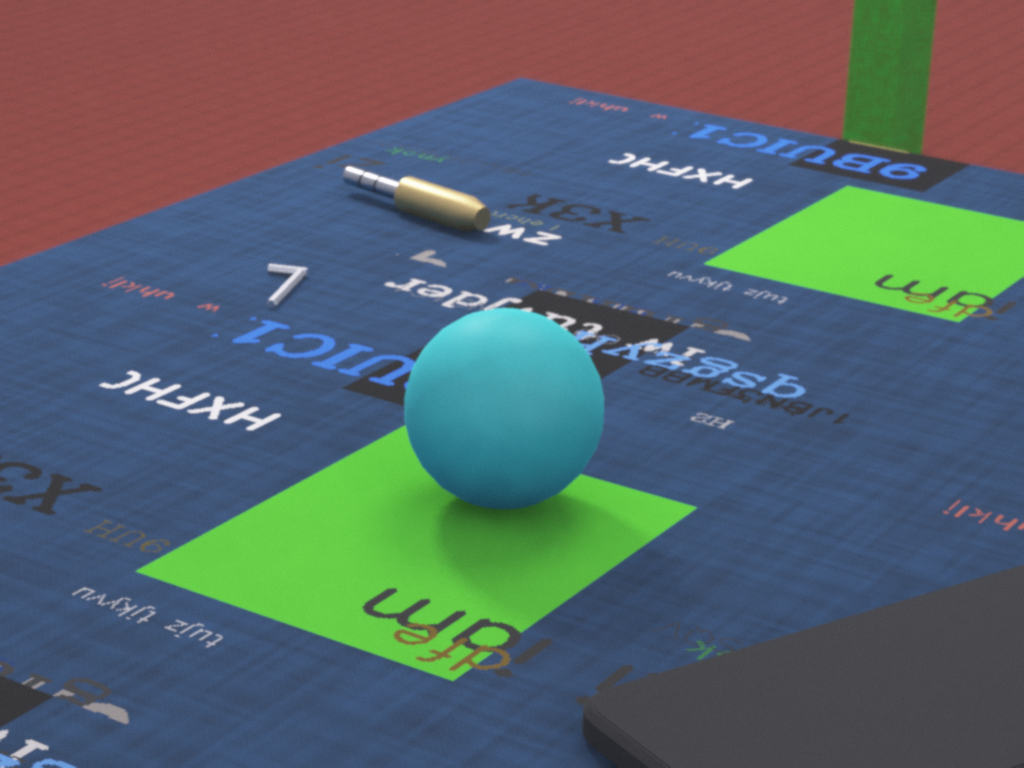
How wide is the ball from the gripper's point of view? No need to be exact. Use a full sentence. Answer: Edge to edge, the ball spans 2 in.
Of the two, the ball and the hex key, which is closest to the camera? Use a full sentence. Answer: Between the ball and the hex key, the one that comes first in depth is the ball.
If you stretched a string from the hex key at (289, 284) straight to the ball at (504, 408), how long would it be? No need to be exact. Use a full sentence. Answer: Going straight from the hex key at (289, 284) to the ball at (504, 408) covers 7 in.
